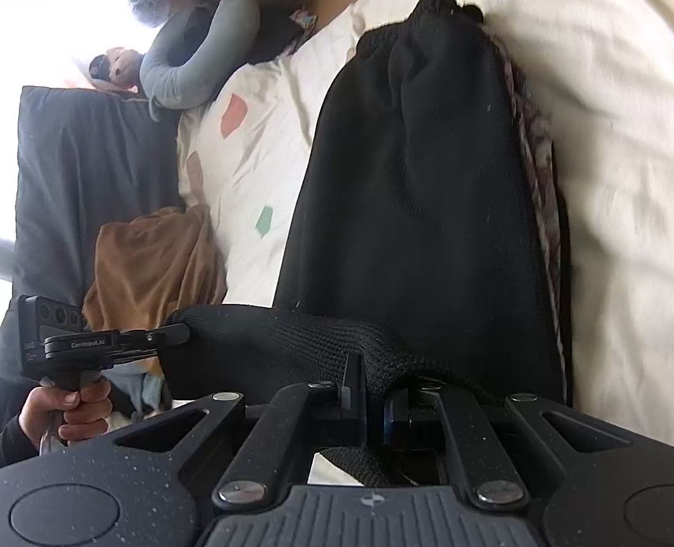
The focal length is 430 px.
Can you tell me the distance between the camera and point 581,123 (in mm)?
207

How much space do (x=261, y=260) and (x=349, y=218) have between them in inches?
8.83

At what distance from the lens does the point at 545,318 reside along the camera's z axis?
0.189 meters

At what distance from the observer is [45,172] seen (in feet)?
2.583

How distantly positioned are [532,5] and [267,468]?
33.6 cm

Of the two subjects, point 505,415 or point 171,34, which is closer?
point 505,415

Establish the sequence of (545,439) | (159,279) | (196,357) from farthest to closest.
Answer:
(159,279) > (196,357) > (545,439)

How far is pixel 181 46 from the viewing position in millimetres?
771

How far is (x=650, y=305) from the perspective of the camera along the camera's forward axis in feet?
0.513

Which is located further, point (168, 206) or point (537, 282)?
point (168, 206)

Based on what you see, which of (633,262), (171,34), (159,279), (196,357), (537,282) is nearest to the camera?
(633,262)

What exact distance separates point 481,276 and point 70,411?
1.212 feet

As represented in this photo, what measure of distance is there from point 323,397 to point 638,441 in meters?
0.066

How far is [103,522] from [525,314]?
19.4cm

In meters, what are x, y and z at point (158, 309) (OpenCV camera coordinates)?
(-0.279, 0.057, 0.644)

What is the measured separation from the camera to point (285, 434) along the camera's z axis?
0.240 feet

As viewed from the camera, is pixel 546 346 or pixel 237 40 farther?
pixel 237 40

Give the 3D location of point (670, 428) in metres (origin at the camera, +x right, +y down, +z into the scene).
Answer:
(0.136, 0.067, 0.133)

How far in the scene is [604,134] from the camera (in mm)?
193

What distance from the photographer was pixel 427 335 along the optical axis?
0.247 metres

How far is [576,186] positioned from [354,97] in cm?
21.5

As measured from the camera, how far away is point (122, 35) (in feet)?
2.698

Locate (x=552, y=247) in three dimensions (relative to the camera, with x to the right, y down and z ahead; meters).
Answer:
(0.107, -0.012, 0.199)
